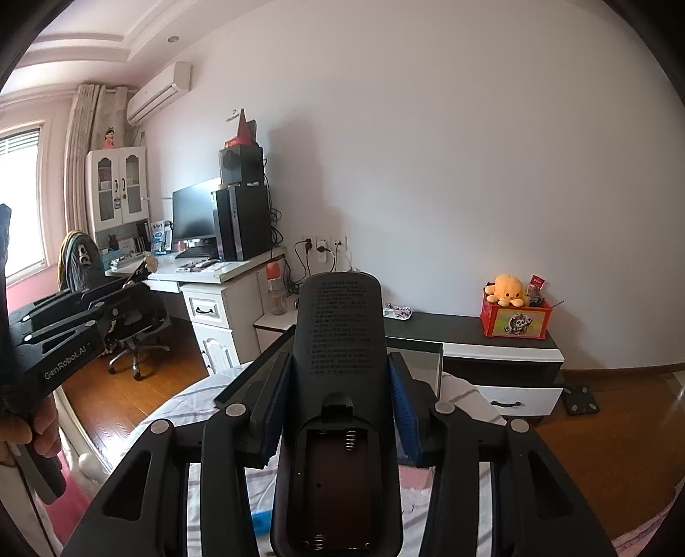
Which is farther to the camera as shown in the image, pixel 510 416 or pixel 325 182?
pixel 325 182

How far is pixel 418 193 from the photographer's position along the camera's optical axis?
3.792ft

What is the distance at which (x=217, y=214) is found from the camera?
115.1 cm

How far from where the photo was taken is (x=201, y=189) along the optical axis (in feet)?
4.524

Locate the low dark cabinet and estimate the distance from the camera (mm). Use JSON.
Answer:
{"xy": [457, 330], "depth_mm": 1135}

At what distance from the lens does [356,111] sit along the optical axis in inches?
43.43

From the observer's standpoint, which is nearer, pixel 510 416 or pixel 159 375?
pixel 510 416

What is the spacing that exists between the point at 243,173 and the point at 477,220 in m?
1.153

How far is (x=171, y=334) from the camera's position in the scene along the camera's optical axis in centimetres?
201.5

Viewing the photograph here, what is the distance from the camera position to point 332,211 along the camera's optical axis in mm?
1332

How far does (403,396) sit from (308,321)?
58 millimetres

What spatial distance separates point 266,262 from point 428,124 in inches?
42.65

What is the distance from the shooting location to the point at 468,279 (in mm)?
1208

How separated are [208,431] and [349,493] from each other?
0.046m

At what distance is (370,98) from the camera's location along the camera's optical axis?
1.055 metres

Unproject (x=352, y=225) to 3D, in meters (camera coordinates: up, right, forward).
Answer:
(0.349, 0.078, 1.324)

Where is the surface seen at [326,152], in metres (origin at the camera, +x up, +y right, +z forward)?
(0.729, -0.057, 1.231)

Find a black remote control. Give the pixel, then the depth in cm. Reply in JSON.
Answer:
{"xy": [341, 386], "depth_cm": 9.6}

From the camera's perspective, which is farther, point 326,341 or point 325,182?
point 325,182
